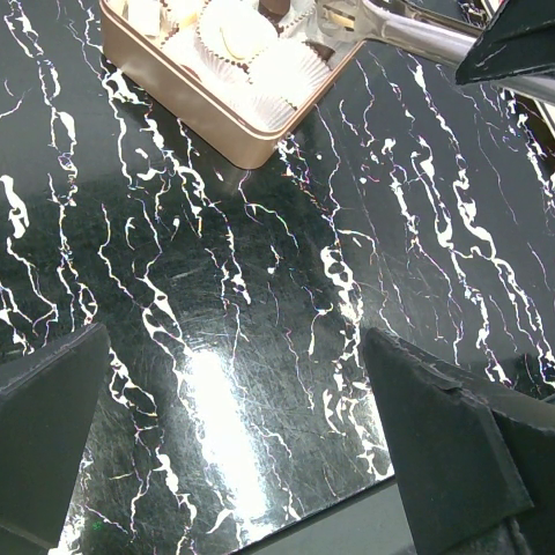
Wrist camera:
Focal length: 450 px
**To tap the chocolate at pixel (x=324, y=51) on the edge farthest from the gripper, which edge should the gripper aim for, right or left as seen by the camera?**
Right

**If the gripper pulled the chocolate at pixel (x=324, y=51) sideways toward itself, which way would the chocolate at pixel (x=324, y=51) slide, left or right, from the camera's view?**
Left

